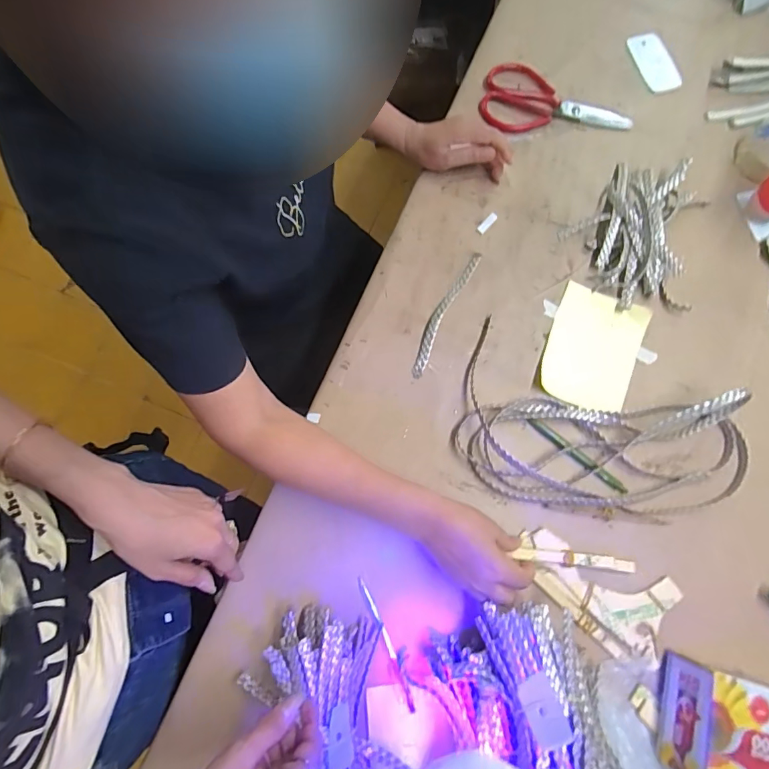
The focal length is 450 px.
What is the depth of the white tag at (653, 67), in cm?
67.9
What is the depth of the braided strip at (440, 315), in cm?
57.6
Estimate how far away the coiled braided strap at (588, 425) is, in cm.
51.6
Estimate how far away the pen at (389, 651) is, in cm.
48.1
